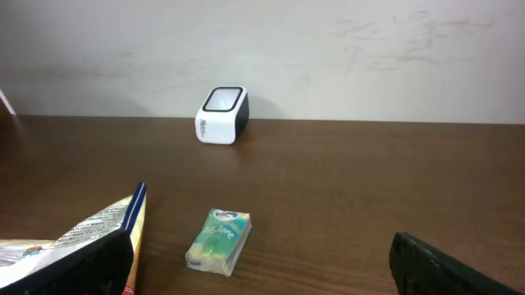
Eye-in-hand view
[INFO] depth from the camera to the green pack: 27.6 centimeters
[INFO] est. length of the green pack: 7.1 centimeters
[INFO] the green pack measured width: 5.0 centimeters
